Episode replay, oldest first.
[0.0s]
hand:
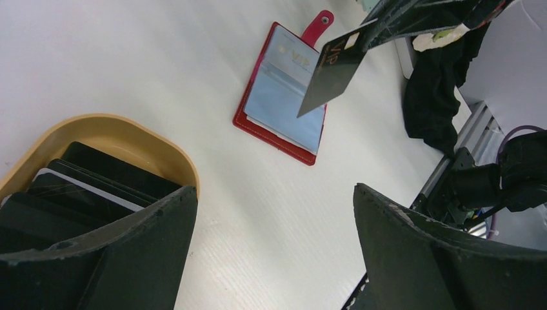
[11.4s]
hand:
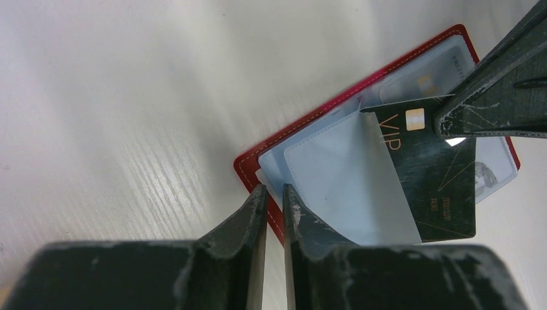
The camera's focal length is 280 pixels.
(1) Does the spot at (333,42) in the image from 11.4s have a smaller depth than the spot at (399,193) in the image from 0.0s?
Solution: Yes
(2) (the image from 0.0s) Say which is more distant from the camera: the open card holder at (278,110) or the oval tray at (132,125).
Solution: The open card holder
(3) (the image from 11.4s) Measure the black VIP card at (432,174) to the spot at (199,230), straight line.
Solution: 12.9 centimeters
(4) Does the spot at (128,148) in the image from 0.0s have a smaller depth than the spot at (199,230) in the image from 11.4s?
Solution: No
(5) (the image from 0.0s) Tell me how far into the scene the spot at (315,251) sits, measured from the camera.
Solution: 28.9 centimeters
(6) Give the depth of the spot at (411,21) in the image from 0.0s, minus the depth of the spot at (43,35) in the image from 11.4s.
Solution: 5.3 centimeters
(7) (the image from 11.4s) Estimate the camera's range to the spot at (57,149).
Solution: 13.5 centimeters
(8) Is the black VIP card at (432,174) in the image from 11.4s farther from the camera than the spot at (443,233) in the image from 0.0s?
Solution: Yes
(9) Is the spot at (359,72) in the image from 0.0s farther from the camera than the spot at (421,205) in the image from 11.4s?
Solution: Yes
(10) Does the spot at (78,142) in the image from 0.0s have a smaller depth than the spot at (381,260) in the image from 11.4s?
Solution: No
